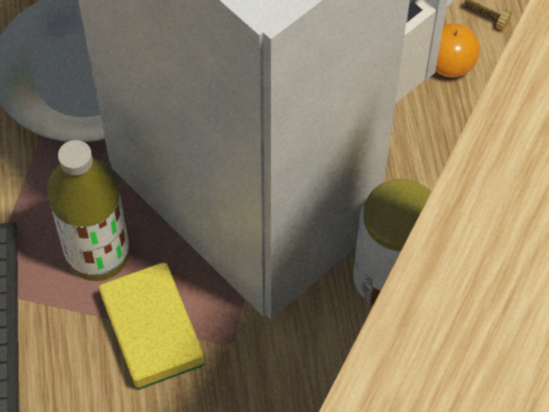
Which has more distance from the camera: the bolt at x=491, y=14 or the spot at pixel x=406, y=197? the bolt at x=491, y=14
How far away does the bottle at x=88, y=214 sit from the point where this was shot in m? 1.35 m
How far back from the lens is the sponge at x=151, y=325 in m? 1.42 m
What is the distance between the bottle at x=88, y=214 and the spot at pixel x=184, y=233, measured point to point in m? 0.16 m
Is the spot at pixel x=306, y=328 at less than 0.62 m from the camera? nope
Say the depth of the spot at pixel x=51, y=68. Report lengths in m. 1.59 m
